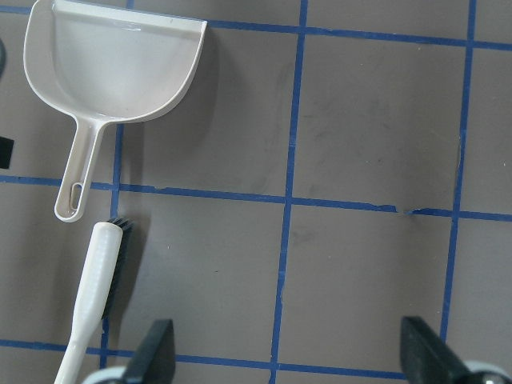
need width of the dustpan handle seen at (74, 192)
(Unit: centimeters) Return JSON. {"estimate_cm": 3.4}
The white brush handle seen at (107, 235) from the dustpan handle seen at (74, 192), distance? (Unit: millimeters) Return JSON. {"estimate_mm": 68}
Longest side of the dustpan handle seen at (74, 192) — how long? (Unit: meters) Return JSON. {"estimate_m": 0.126}
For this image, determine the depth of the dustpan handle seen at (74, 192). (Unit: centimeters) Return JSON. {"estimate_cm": 46.1}
